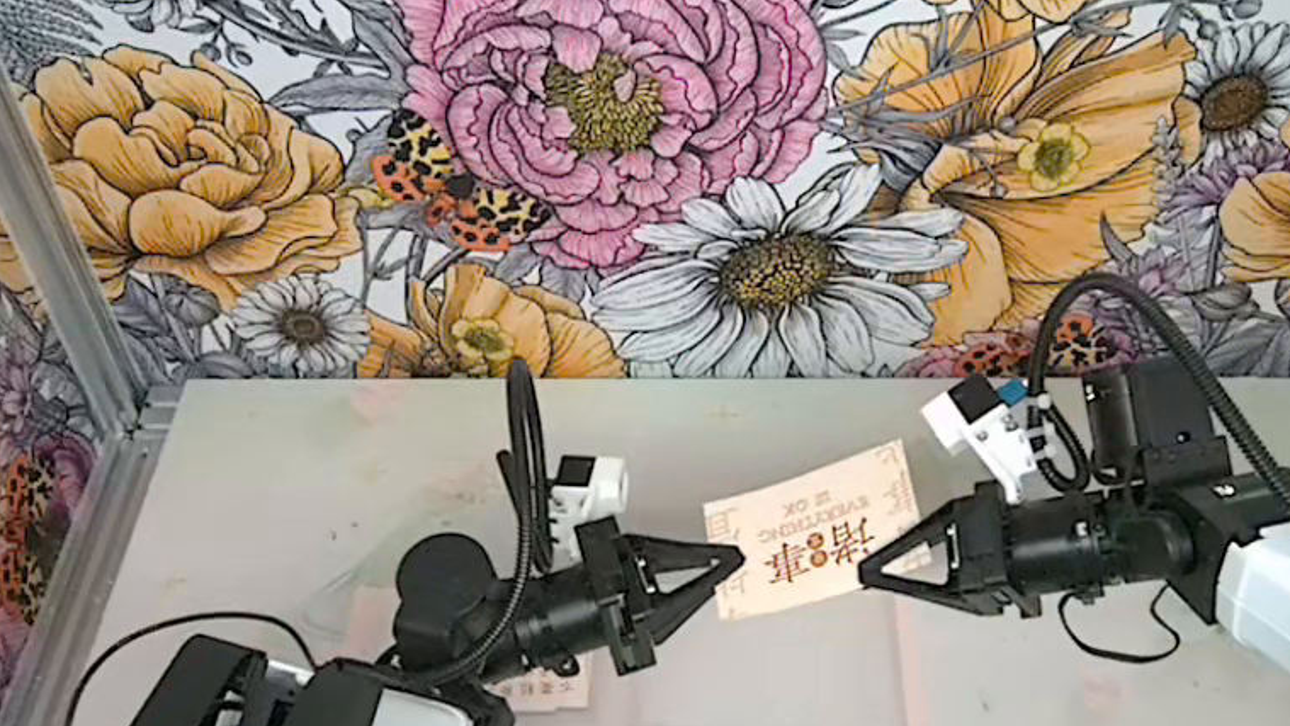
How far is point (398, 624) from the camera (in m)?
0.743
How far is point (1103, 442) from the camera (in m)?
0.737
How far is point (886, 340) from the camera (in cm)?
124.5
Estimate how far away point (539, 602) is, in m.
0.822
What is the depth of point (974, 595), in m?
0.751
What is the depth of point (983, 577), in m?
0.735
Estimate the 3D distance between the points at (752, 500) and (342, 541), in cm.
43.0
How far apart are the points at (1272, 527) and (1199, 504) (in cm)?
3.6
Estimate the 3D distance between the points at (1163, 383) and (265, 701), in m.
0.494
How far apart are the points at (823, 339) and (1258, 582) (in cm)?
67.3
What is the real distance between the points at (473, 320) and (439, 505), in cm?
18.9
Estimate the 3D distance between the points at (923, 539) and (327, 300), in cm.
66.1
